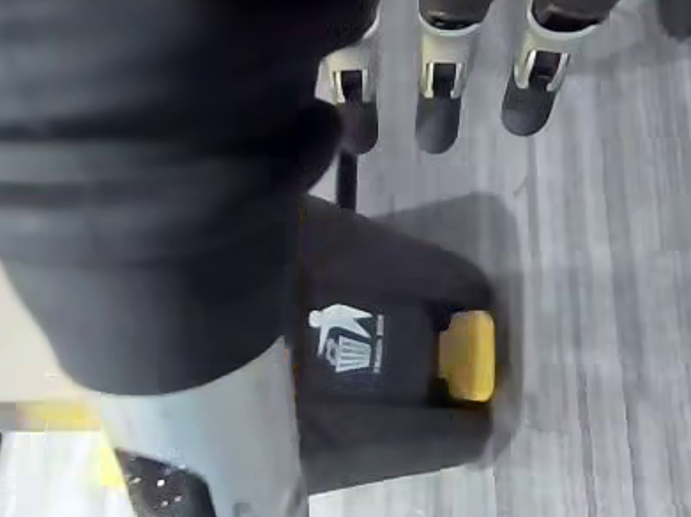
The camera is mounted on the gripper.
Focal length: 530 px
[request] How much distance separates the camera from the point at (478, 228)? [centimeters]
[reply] Looks like 84.4 centimeters.
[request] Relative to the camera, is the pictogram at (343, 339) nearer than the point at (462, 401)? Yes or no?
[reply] yes
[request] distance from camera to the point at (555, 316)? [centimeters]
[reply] 71.1 centimeters, roughly.
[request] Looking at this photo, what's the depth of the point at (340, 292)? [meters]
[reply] It's about 0.517 meters away.
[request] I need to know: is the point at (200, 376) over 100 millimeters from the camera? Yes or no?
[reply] no
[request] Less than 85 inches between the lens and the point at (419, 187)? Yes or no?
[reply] yes
